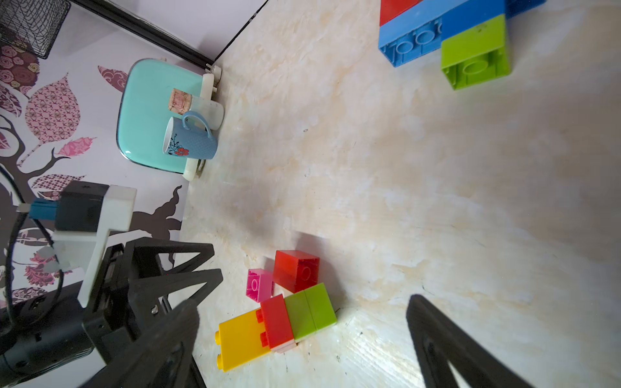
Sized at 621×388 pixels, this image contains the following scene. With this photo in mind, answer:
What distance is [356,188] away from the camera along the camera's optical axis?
216 mm

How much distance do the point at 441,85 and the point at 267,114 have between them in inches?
10.66

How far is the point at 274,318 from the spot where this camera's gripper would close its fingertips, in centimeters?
8.7

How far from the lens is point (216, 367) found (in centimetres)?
36.7

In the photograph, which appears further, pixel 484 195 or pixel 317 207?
pixel 317 207

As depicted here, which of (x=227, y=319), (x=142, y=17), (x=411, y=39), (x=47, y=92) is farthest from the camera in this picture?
(x=142, y=17)

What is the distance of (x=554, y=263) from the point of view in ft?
0.378

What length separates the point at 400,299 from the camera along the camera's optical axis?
0.553 feet

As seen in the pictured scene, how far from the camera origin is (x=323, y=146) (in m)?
0.261

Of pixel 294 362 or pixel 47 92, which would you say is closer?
pixel 294 362

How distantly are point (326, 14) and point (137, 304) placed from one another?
37.5cm

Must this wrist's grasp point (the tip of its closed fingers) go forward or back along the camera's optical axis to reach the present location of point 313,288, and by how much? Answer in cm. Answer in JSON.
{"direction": "forward", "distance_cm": 8.9}

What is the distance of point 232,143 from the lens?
0.476m

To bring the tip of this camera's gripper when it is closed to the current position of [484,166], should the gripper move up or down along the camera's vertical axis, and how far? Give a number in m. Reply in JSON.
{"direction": "up", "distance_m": 0.063}

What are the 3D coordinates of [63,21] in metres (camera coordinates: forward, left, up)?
(0.530, 0.586, 0.377)

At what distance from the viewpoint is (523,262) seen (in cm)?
12.4

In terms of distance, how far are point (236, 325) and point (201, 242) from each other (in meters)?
0.395

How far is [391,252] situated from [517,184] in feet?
0.297

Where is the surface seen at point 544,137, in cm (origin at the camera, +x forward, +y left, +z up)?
(12.5, -14.0, 2.6)

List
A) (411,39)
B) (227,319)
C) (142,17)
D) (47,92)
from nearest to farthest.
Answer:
(411,39)
(227,319)
(47,92)
(142,17)

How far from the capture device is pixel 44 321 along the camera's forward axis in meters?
0.181

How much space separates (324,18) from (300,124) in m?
0.140

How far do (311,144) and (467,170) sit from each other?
0.170 meters

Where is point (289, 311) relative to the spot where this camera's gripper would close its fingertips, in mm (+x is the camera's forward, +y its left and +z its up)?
(76, 10, -41)

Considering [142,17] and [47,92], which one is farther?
[142,17]

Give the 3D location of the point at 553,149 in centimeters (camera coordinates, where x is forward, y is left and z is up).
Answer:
(12.2, -14.1, 1.9)

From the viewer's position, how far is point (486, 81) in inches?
5.89
